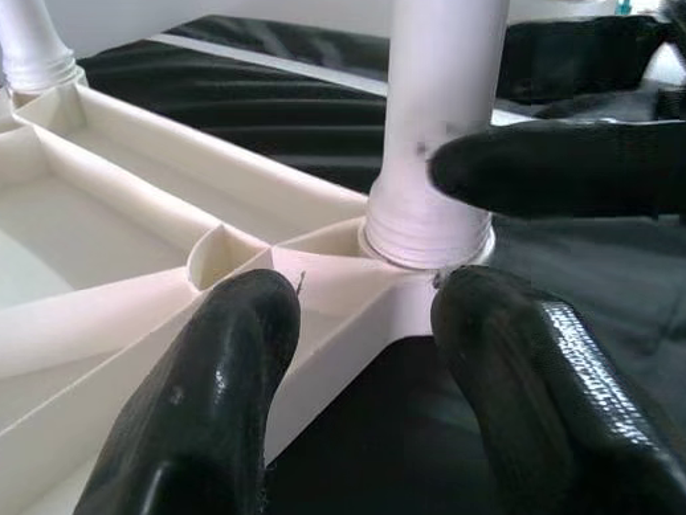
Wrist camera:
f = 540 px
Point (342, 209) appears at a camera distance of 23.8 cm.
Of point (43, 89) and point (403, 73), nearest the camera position is point (403, 73).
Between point (652, 273) and point (351, 494), the lens is nearest to point (351, 494).
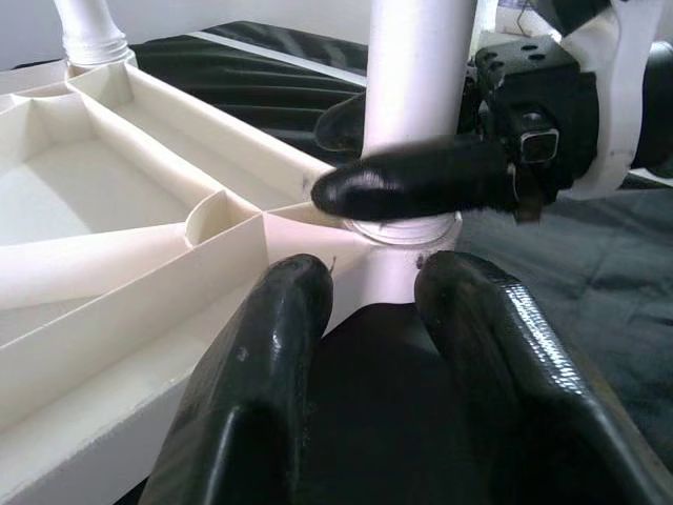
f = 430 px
Point (372, 302) appears at a camera distance of 21.2 cm.
Of point (89, 226) and point (97, 271), nearest the camera position is point (97, 271).
Between point (473, 318) and point (177, 183), the lens is nearest to point (473, 318).
